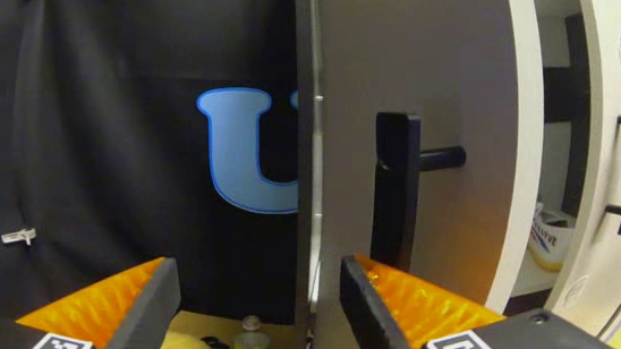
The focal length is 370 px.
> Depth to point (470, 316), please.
about 98 mm
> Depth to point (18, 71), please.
about 632 mm
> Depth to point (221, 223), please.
about 833 mm
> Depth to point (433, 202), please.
about 184 mm
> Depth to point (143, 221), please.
about 810 mm
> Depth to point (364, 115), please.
about 269 mm
